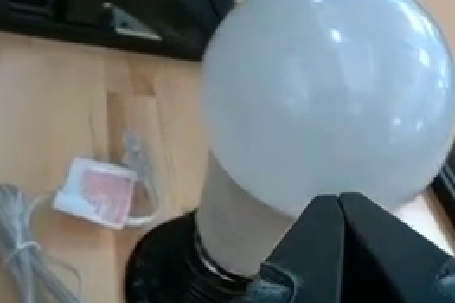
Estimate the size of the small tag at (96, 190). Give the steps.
Actual size ~ 5.3 cm
Opposite edges: (65, 180), (131, 202)
Size in the image = sqrt((131 - 65)**2 + (202 - 180)**2) = 70 px
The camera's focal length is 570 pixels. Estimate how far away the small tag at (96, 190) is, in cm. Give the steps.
Distance from the camera = focal length * actual size / size in the image = 570 * 5.3 / 70 = 43.2 cm
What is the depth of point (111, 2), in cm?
14.8
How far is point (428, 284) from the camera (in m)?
0.069
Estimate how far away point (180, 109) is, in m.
0.551
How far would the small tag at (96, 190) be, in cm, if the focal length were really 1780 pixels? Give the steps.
Distance from the camera = focal length * actual size / size in the image = 1780 * 5.3 / 70 = 134.8 cm
